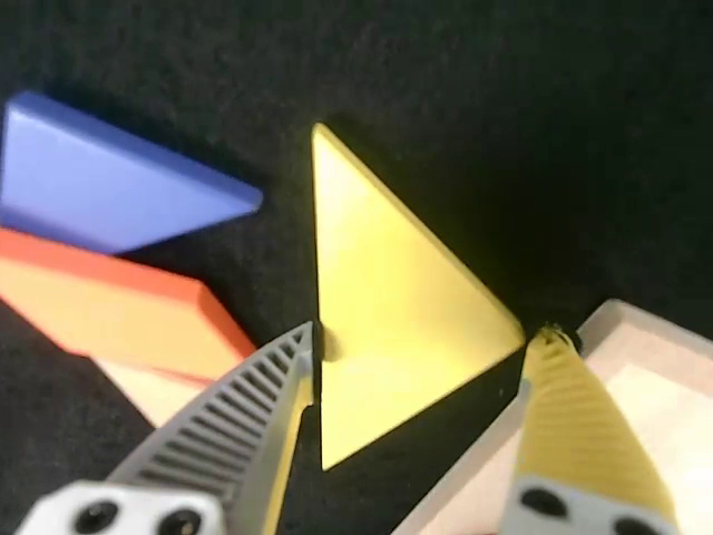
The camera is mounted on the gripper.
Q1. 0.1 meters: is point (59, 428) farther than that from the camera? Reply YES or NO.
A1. YES.

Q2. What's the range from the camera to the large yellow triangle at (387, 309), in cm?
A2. Its depth is about 11.6 centimeters.

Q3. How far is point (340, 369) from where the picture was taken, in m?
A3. It's about 0.128 meters away.

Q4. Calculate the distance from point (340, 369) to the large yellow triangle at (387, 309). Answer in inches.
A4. approx 0.9 inches

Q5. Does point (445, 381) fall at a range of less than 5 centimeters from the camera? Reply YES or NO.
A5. NO.

